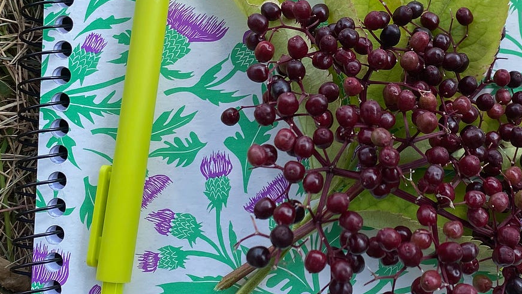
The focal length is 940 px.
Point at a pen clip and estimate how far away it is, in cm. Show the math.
Location: (99, 216)
Edge pixels: (91, 266), (106, 165)
Apparent size = √((106 - 91)² + (266 - 165)²) = 102 px
Real size ≈ 3.1 cm
Distance from the camera = focal length × real size / apparent size = 940 × 3.1 / 102 = 28.6 cm
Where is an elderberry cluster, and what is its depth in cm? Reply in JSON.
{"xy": [404, 156], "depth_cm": 27.1}
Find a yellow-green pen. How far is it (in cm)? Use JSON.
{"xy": [137, 86], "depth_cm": 28.4}
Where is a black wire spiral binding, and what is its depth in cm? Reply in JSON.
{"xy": [35, 28], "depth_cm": 30.0}
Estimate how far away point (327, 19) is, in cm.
27.2
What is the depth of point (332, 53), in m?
0.260
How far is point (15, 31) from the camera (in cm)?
30.5
